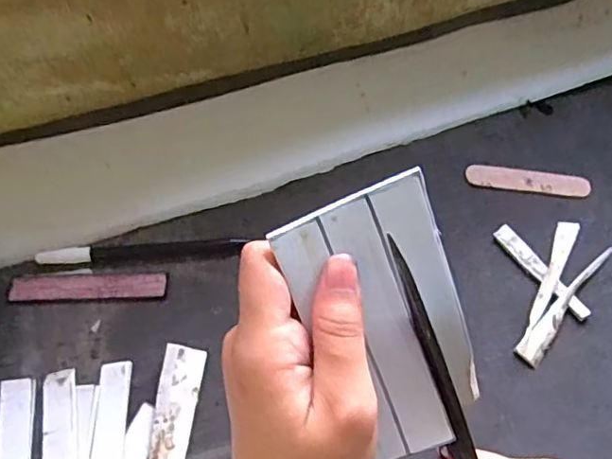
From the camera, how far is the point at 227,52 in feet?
1.54

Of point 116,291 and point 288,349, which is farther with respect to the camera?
point 116,291

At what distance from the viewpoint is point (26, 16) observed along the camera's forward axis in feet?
1.32

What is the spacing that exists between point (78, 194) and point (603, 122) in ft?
1.34

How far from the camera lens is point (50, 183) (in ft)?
1.50

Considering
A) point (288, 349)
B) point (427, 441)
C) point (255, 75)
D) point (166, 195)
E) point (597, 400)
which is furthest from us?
point (255, 75)

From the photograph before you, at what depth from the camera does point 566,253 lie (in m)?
0.39

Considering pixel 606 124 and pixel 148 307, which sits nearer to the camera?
pixel 148 307

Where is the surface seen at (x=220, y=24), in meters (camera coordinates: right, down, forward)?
(-0.063, -0.153, 0.449)

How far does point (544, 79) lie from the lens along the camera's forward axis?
1.497ft

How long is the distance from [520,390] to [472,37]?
29.6 cm

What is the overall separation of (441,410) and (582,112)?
12.56 inches

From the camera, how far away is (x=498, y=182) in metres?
0.42

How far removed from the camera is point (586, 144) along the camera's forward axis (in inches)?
17.35

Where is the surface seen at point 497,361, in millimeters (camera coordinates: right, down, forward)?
(123, 85, 364)

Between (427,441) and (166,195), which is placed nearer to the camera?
(427,441)

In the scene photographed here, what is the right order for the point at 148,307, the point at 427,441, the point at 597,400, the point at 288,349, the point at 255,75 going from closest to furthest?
the point at 288,349
the point at 427,441
the point at 597,400
the point at 148,307
the point at 255,75

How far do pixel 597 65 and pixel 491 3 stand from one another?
10.7cm

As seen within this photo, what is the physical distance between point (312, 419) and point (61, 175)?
34.2cm

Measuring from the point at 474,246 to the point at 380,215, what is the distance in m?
0.21

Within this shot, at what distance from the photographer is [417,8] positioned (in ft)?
1.62

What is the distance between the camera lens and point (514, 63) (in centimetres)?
46.8

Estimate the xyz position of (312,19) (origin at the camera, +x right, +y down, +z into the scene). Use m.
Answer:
(0.006, -0.164, 0.467)
